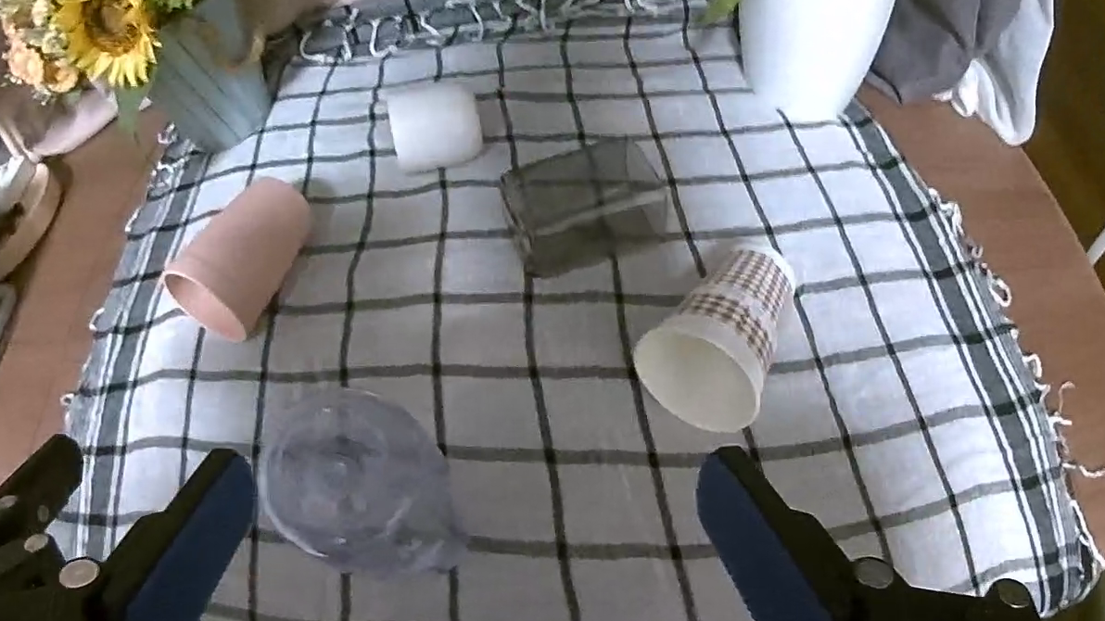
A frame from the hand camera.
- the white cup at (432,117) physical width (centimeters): 6.4
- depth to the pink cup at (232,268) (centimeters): 34.0
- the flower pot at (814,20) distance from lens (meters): 0.330
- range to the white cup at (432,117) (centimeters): 39.4
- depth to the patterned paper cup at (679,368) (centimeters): 29.1
